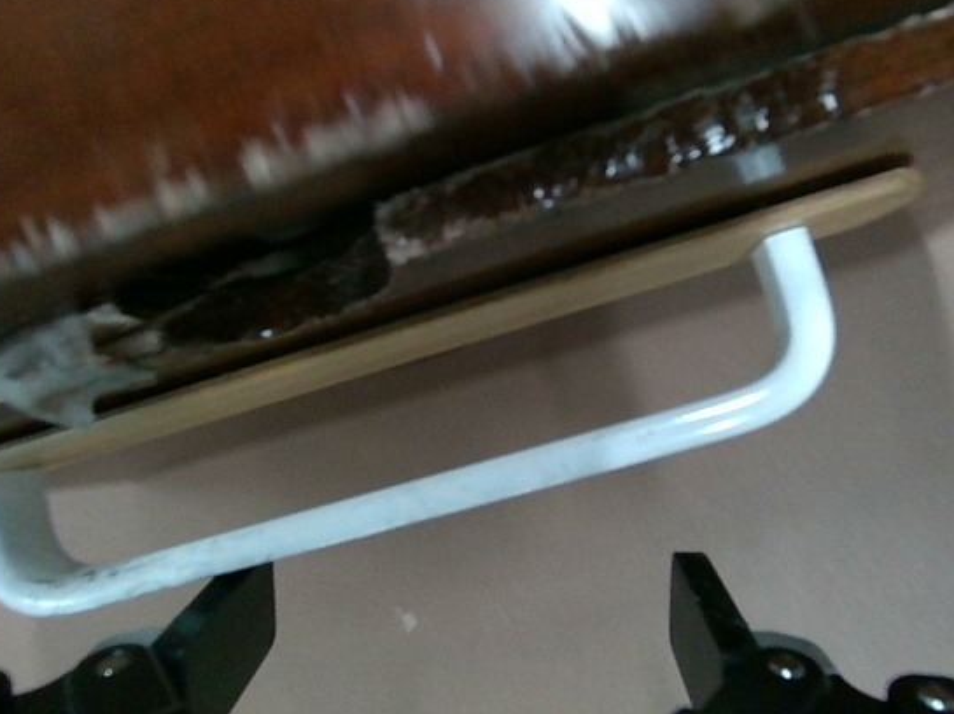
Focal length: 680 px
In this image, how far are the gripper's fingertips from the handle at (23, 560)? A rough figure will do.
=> Close to 9 centimetres.
